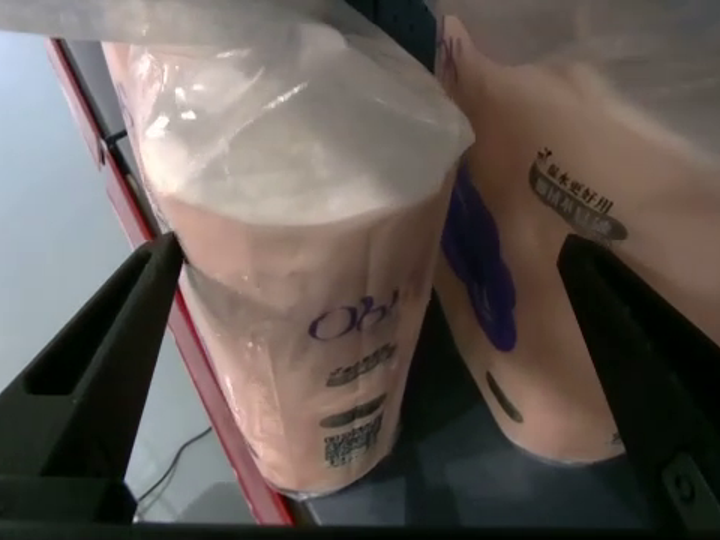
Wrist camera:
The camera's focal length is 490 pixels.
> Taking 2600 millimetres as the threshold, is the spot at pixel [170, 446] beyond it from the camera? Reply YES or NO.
NO.
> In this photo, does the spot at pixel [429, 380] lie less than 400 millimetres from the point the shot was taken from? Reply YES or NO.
YES.
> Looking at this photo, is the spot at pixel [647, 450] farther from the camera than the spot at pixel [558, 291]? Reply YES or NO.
NO.
